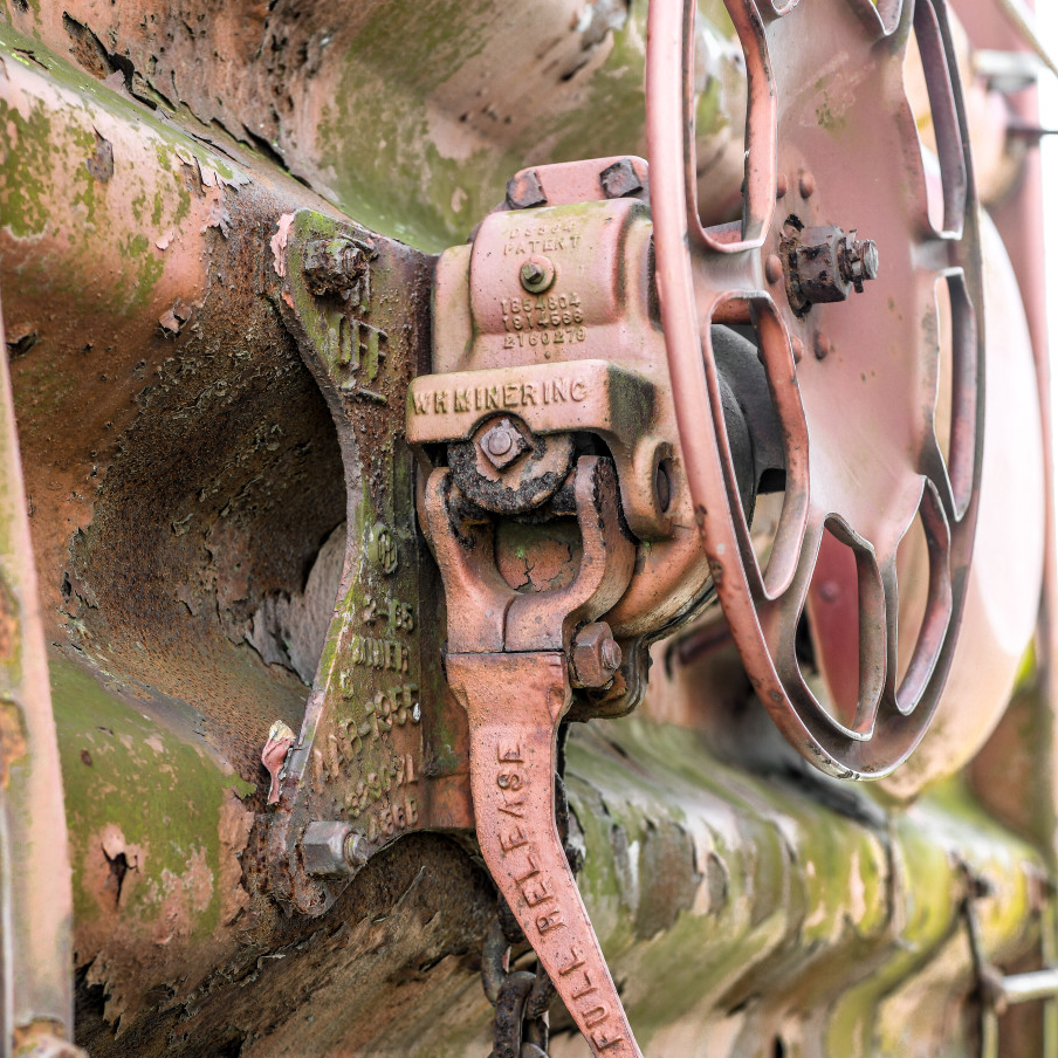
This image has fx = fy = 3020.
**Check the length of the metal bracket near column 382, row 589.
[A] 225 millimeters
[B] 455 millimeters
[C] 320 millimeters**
[C] 320 millimeters

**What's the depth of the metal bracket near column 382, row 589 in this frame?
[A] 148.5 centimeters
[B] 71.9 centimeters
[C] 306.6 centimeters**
[A] 148.5 centimeters

